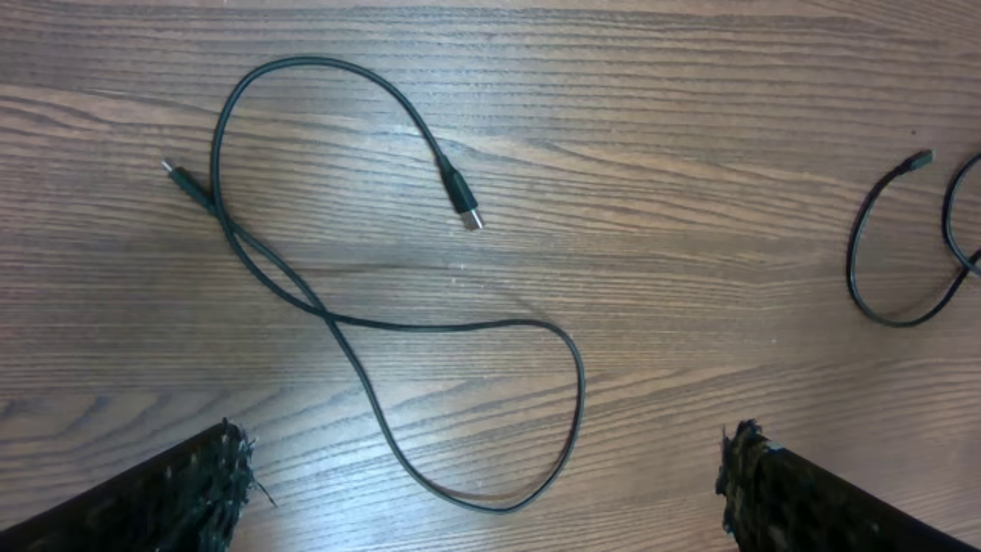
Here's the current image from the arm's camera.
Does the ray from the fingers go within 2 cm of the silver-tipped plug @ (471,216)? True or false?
False

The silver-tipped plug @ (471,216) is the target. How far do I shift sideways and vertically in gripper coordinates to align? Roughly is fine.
Left 0.01 m, down 0.03 m

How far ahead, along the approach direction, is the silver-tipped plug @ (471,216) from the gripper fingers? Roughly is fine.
Around 0.23 m

